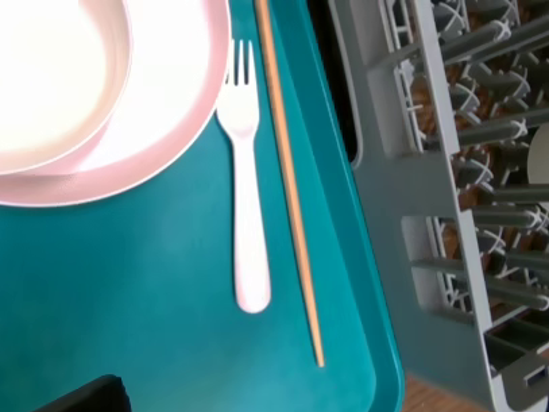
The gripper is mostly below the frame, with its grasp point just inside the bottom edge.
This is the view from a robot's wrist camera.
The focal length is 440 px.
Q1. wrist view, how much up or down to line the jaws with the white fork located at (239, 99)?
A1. 3.6 cm up

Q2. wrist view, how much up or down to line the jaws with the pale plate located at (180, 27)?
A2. 7.4 cm up

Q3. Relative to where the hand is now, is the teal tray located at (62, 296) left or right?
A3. Left

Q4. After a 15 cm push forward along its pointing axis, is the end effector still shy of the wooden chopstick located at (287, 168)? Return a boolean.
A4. True

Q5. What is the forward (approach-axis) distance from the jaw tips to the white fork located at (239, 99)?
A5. Roughly 19.7 cm

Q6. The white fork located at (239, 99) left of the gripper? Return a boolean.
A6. True

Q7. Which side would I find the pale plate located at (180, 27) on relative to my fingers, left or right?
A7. Left

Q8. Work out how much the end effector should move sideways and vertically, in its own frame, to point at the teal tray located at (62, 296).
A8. 14.6 cm left and 5.5 cm down

